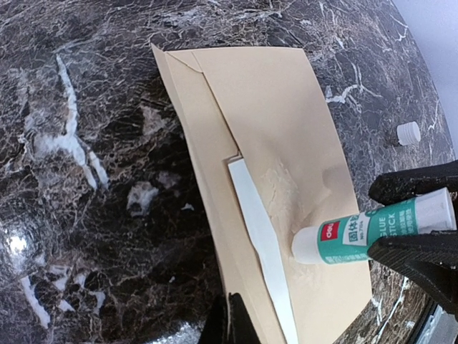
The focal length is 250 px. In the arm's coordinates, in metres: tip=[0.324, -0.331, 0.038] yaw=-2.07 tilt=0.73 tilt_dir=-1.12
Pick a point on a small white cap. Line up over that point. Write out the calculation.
Small white cap: pixel (409, 135)
Going straight down, the gripper lands at: (207, 289)
Gap right in the image ≈ 0.228 m
Gap up in the image ≈ 0.110 m
Image right, in the arm's axes = (cos(yaw), sin(yaw)) = (cos(-2.07), sin(-2.07)) = (-0.479, -0.878)
Image up, in the arm's axes = (-sin(yaw), cos(yaw)) = (0.878, -0.479)
Move = gap right · image right + gap up · image up = 0.228 · (-0.479, -0.878) + 0.110 · (0.878, -0.479) = (-0.013, -0.253) m
New position = tip + move = (0.324, -0.331) + (-0.013, -0.253) = (0.311, -0.584) m
Distance to move = √((-0.013)² + (-0.253)²) = 0.253 m
Lined up before the move (within 0.02 m)? 0.253 ≥ 0.02, so no
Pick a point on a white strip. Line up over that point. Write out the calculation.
White strip: pixel (262, 236)
Going straight down, the gripper lands at: (207, 289)
Gap right in the image ≈ 0.030 m
Gap up in the image ≈ 0.026 m
Image right, in the arm's axes = (cos(yaw), sin(yaw)) = (cos(-2.07), sin(-2.07)) = (-0.479, -0.878)
Image up, in the arm's axes = (-sin(yaw), cos(yaw)) = (0.878, -0.479)
Move = gap right · image right + gap up · image up = 0.030 · (-0.479, -0.878) + 0.026 · (0.878, -0.479) = (0.008, -0.039) m
New position = tip + move = (0.324, -0.331) + (0.008, -0.039) = (0.332, -0.370) m
Distance to move = √(0.008² + (-0.039)²) = 0.040 m
Lined up before the move (within 0.02 m)? 0.040 ≥ 0.02, so no
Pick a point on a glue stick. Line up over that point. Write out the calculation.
Glue stick: pixel (342, 240)
Going straight down, the gripper lands at: (207, 289)
Gap right in the image ≈ 0.050 m
Gap up in the image ≈ 0.024 m
Image right, in the arm's axes = (cos(yaw), sin(yaw)) = (cos(-2.07), sin(-2.07)) = (-0.479, -0.878)
Image up, in the arm's axes = (-sin(yaw), cos(yaw)) = (0.878, -0.479)
Move = gap right · image right + gap up · image up = 0.050 · (-0.479, -0.878) + 0.024 · (0.878, -0.479) = (-0.003, -0.055) m
New position = tip + move = (0.324, -0.331) + (-0.003, -0.055) = (0.321, -0.386) m
Distance to move = √((-0.003)² + (-0.055)²) = 0.055 m
Lined up before the move (within 0.02 m)? 0.055 ≥ 0.02, so no
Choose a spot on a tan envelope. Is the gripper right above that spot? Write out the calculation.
Tan envelope: pixel (252, 103)
Going straight down, the gripper lands at: (207, 289)
Gap right in the image ≈ 0.026 m
Gap up in the image ≈ 0.098 m
Image right, in the arm's axes = (cos(yaw), sin(yaw)) = (cos(-2.07), sin(-2.07)) = (-0.479, -0.878)
Image up, in the arm's axes = (-sin(yaw), cos(yaw)) = (0.878, -0.479)
Move = gap right · image right + gap up · image up = 0.026 · (-0.479, -0.878) + 0.098 · (0.878, -0.479) = (0.074, -0.070) m
New position = tip + move = (0.324, -0.331) + (0.074, -0.070) = (0.398, -0.401) m
Distance to move = √(0.074² + (-0.070)²) = 0.102 m
Lined up (within 0.02 m)? 0.102 ≥ 0.02, so no
